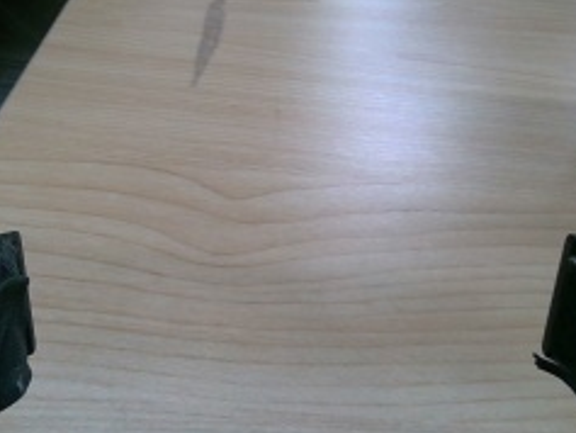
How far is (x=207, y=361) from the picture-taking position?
0.127 m

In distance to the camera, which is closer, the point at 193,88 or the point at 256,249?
the point at 256,249

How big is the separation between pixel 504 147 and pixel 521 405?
11.0cm

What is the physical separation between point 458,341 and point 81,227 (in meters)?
0.111

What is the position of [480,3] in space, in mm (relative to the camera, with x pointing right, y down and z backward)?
(105, -117, -310)

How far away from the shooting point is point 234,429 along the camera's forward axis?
116mm

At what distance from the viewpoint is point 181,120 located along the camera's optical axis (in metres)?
0.197

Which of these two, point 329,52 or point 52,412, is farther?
point 329,52

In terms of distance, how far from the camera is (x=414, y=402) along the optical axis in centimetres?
12.8

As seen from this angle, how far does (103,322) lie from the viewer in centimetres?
13.0

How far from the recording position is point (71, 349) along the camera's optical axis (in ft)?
0.405

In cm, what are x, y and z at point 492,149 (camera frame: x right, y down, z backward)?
(7.6, -2.5, -21.0)

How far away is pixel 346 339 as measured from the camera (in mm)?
138

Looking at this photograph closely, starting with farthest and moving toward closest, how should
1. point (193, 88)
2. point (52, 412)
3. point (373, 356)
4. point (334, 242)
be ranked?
point (193, 88) → point (334, 242) → point (373, 356) → point (52, 412)

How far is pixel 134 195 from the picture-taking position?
0.540 feet

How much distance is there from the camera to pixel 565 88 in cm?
25.1

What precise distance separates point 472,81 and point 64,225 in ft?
0.609

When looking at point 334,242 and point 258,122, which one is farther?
point 258,122

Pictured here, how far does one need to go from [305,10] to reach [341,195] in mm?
140

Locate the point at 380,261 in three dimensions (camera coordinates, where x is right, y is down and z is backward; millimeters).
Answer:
(27, 14, -160)

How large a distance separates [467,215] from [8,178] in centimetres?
15.0

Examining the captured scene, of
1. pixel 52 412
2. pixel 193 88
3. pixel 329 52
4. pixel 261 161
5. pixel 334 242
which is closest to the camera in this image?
pixel 52 412

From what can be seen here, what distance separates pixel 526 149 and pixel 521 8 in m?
0.140
